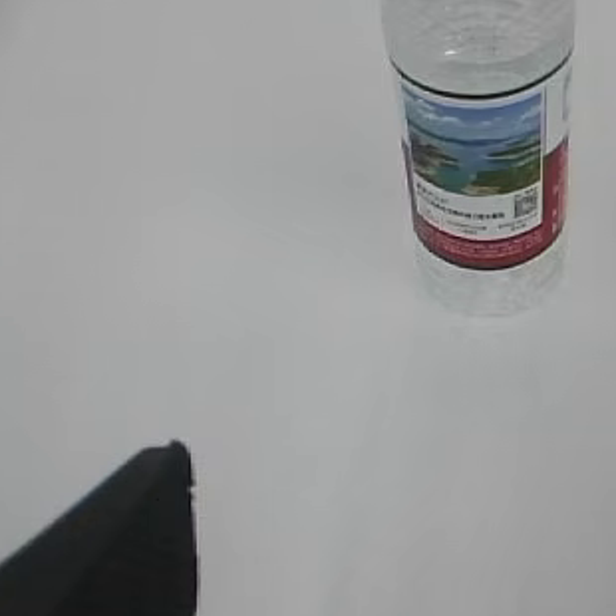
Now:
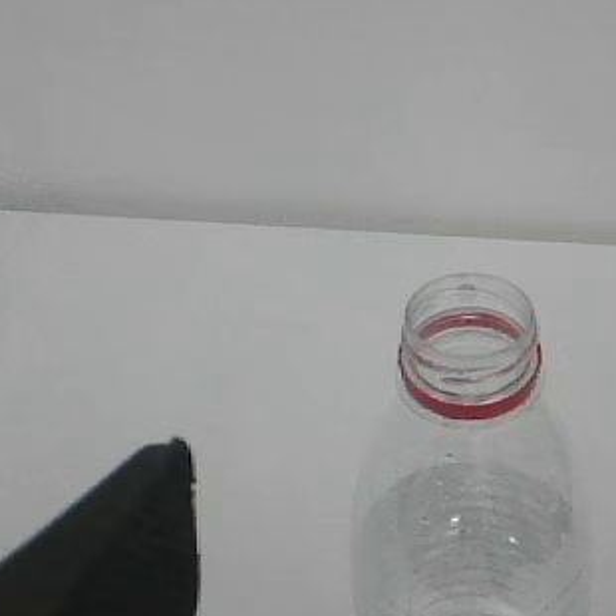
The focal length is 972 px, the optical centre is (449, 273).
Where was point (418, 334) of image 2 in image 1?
out of view
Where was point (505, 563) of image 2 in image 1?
out of view
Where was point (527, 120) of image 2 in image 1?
out of view
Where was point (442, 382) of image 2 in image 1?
out of view
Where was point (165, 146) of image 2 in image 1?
out of view
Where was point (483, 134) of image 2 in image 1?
out of view
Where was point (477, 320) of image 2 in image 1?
out of view
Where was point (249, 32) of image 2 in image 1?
out of view
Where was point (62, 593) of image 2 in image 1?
on the gripper
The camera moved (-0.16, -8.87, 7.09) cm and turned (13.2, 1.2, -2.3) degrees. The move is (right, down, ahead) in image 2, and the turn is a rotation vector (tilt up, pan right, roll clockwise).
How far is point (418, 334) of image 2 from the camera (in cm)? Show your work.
Same point in image 1: out of view, so can't triangulate
Depth ≈ 21.1 cm
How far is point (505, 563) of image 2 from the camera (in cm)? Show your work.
Same point in image 1: out of view, so can't triangulate
Depth ≈ 23.2 cm
